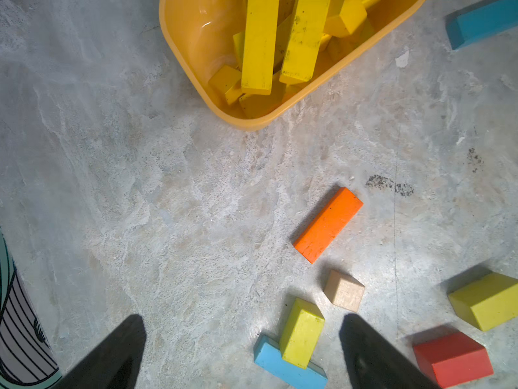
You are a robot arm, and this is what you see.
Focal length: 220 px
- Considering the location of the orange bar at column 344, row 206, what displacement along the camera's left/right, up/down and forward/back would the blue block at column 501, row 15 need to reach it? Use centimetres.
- left: 16.8 centimetres, then down: 19.6 centimetres, then forward: 1.1 centimetres
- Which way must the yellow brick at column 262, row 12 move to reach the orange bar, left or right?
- right
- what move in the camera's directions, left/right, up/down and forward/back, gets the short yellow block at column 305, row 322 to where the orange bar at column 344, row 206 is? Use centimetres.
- right: 4.8 centimetres, then up: 11.8 centimetres, then forward: 1.1 centimetres
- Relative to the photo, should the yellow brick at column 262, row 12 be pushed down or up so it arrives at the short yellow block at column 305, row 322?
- down
